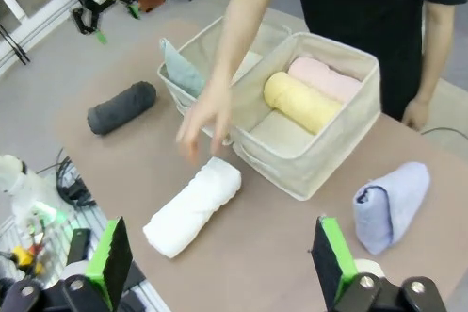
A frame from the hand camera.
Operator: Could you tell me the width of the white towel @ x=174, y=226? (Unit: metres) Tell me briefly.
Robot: It's about 0.074 m across.
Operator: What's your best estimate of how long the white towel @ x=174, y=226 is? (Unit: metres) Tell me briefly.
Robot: About 0.214 m, I think.
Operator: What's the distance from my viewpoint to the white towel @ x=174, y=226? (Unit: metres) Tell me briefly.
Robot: About 0.618 m.
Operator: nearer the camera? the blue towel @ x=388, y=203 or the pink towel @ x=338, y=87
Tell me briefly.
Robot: The blue towel is the nearer one.
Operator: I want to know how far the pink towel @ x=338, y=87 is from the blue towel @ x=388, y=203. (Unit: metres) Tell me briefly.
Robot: Just about 0.307 m.
